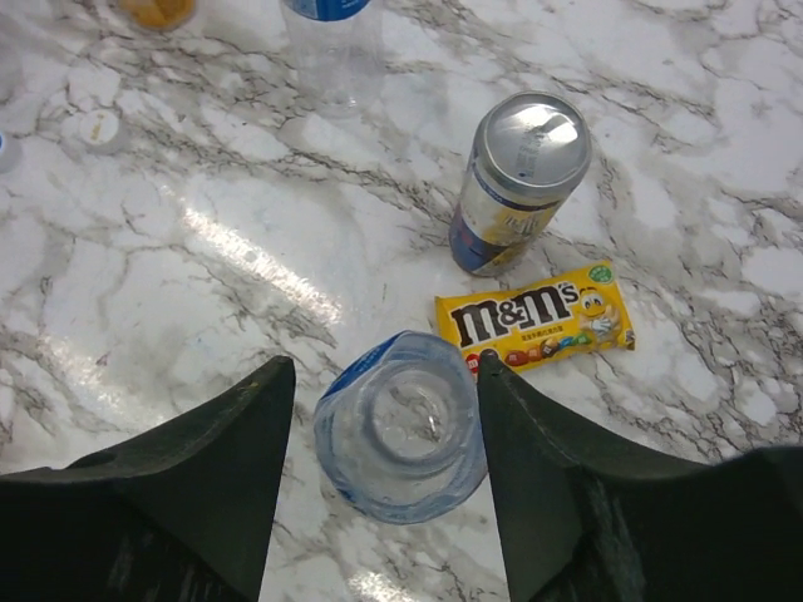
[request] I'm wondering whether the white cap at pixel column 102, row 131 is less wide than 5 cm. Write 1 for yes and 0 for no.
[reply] 1
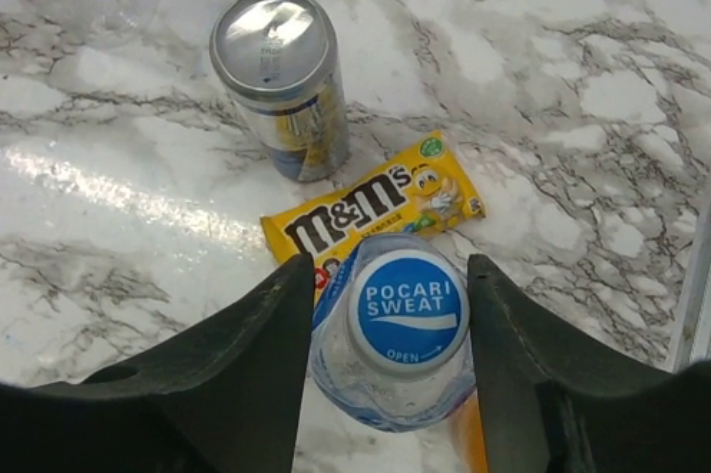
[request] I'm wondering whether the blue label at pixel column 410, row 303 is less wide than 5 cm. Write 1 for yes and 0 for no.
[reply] 1
